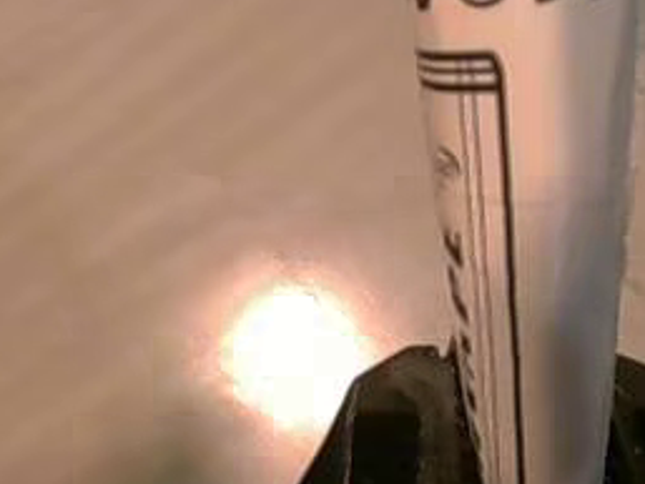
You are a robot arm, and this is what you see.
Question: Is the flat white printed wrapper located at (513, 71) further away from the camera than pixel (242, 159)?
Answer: no

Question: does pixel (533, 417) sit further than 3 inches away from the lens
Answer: no

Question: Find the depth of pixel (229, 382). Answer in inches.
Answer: roughly 28.9 inches

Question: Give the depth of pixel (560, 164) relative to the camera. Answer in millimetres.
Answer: roughly 60 millimetres

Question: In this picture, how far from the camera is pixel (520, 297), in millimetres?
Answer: roughly 61 millimetres

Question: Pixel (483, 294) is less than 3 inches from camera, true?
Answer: yes

